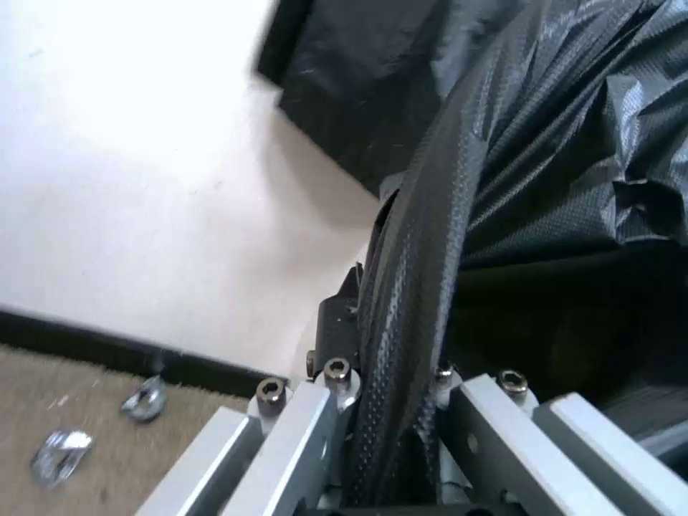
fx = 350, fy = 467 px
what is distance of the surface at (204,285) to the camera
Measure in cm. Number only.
50.4

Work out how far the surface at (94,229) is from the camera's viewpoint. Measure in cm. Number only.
43.3

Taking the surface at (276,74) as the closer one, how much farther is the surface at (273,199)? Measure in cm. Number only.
7.2

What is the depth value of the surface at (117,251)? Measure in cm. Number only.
45.4

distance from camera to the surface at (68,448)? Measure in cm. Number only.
45.4

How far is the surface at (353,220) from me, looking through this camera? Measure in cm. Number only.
49.5

